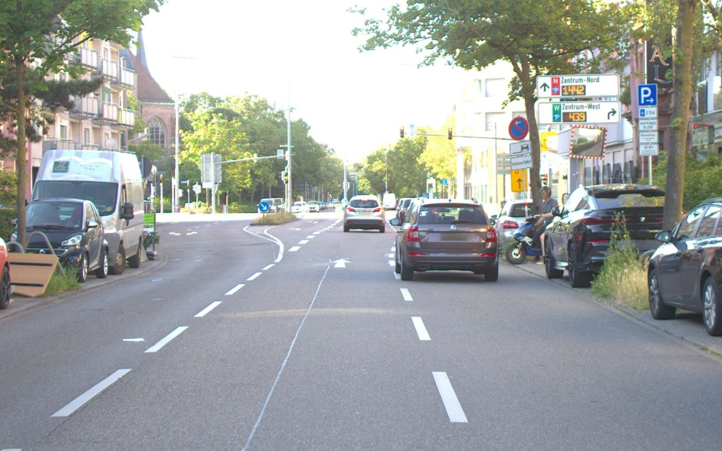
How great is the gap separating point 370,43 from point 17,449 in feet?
96.0

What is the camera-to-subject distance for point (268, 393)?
1201 centimetres

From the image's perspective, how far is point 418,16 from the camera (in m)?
36.2

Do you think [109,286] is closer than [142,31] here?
No

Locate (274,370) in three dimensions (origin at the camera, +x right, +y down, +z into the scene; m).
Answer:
(-0.76, 1.25, 13.52)

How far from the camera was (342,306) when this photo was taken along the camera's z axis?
21.2 m

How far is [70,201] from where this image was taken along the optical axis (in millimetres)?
29670

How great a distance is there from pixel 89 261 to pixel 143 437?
1907 cm

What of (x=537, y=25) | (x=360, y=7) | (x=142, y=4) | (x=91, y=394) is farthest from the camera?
(x=360, y=7)

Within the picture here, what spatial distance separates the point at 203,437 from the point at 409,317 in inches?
390

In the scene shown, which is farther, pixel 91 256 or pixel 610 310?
pixel 91 256

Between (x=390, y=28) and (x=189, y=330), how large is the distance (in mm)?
21079

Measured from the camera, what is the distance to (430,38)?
38338mm

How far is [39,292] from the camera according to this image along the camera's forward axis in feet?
80.0

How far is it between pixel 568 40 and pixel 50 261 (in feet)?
52.4

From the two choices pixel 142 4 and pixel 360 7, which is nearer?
pixel 142 4

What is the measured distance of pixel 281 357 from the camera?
14.7m

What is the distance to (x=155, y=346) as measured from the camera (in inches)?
643

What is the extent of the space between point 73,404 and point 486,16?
2380cm

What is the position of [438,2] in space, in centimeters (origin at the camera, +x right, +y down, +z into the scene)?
(184, -524, 3658)

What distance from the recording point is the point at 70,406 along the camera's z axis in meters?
11.6

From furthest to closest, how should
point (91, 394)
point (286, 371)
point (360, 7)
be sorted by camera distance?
point (360, 7) → point (286, 371) → point (91, 394)

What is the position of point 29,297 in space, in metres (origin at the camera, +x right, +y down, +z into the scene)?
(-5.22, 1.13, 24.39)
